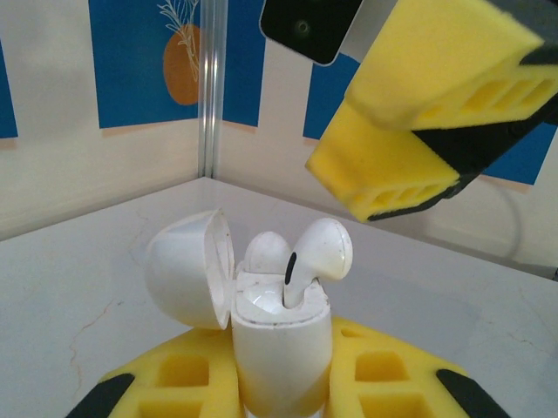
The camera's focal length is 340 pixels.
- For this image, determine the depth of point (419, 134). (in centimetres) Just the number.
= 13.5
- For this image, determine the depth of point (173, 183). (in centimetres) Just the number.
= 76.7
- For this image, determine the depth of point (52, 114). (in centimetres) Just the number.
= 50.5
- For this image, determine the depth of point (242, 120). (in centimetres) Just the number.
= 77.8
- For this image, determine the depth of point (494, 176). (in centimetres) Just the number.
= 57.5
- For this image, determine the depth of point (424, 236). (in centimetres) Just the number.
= 65.5
